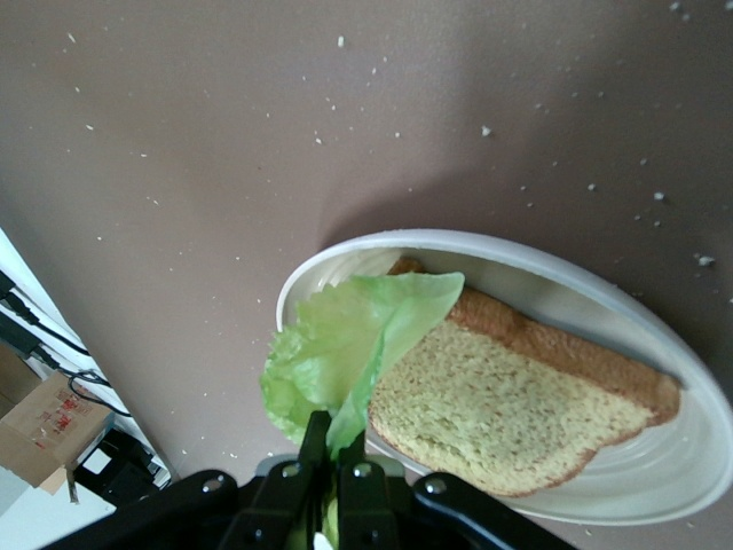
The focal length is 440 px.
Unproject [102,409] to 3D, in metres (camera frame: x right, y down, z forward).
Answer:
(-0.497, 0.247, 0.817)

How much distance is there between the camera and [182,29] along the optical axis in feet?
0.522

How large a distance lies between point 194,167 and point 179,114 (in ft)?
0.091

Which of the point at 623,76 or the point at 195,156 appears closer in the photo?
the point at 623,76

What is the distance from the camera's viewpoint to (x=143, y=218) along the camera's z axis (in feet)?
0.872

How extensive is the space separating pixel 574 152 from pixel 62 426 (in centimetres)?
93.3

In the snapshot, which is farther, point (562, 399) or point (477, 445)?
point (477, 445)

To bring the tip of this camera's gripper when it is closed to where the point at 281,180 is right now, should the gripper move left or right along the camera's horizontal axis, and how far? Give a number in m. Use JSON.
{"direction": "left", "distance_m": 0.027}

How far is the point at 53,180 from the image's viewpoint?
0.285 m

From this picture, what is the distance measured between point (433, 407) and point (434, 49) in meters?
0.162

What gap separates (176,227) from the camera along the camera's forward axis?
10.08 inches

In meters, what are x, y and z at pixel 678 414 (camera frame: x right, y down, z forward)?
(0.113, 0.050, 0.161)

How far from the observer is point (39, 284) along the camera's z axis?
18.39 inches

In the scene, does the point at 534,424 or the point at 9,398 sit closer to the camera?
the point at 534,424

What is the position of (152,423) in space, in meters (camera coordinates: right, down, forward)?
(-0.349, 0.236, 0.709)

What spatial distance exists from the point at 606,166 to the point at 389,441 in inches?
7.75

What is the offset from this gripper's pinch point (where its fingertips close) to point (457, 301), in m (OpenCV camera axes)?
(0.044, -0.050, 0.005)

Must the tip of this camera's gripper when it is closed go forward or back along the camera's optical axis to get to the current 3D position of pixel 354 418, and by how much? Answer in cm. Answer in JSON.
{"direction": "back", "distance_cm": 2.3}

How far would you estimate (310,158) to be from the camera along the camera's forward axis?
0.175 m

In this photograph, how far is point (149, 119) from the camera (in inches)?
7.93

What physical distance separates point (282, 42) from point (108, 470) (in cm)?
108.5

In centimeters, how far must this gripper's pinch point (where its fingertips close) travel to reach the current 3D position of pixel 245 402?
28.4

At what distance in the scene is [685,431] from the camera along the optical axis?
16.4 cm

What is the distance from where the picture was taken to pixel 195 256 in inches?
10.63

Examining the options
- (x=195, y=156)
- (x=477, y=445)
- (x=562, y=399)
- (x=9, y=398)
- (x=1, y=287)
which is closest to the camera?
(x=562, y=399)

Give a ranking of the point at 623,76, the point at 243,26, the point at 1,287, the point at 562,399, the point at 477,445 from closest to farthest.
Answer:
the point at 623,76 → the point at 243,26 → the point at 562,399 → the point at 477,445 → the point at 1,287
